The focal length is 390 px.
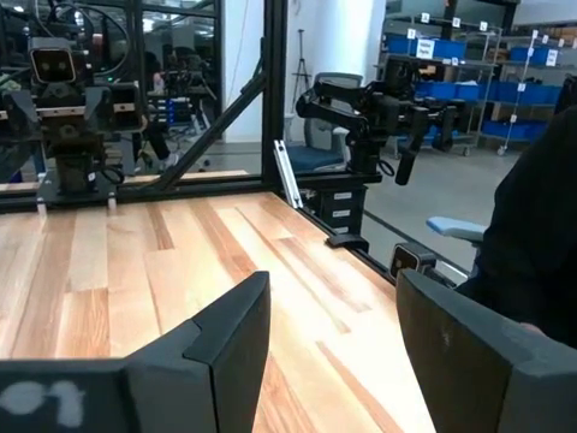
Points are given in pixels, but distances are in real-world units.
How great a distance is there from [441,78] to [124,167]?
4.39 m

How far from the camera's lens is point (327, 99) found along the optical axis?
3.823 ft

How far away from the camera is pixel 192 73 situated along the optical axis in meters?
3.79

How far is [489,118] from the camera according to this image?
14.907 ft

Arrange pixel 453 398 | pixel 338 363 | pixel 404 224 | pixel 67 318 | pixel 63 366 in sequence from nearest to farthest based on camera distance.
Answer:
pixel 63 366, pixel 453 398, pixel 338 363, pixel 67 318, pixel 404 224

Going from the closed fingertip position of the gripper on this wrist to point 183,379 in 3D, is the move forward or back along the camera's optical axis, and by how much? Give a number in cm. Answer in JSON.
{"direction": "back", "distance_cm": 5.8}

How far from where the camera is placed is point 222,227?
63.9cm

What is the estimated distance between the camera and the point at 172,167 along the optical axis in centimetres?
78.8

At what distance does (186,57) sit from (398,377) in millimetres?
3942

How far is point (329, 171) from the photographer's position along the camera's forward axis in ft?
3.19

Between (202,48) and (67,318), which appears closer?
(67,318)

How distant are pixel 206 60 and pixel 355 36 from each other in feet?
5.26

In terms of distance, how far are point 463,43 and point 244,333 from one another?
4980 millimetres

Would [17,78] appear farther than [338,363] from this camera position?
Yes

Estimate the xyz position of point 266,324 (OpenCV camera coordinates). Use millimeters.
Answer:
(-5, 26, 96)

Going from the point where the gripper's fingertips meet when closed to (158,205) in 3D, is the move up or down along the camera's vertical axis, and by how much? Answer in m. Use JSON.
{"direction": "up", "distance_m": 0.041}

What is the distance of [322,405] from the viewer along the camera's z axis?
313 mm

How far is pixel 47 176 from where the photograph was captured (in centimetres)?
71.9

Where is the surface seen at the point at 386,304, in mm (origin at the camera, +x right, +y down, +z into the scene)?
(115, 104, 451)

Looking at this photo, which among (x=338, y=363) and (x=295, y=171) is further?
(x=295, y=171)

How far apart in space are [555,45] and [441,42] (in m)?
1.30

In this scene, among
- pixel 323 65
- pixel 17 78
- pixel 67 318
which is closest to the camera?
pixel 67 318

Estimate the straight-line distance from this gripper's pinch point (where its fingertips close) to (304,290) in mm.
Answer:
371

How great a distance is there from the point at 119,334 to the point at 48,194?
416mm

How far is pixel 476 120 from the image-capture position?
457.9 centimetres

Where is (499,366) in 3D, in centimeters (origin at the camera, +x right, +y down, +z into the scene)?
(3.3, 2.4, 5.9)

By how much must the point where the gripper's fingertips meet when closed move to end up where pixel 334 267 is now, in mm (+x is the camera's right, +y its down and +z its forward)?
(49, 50, 422)
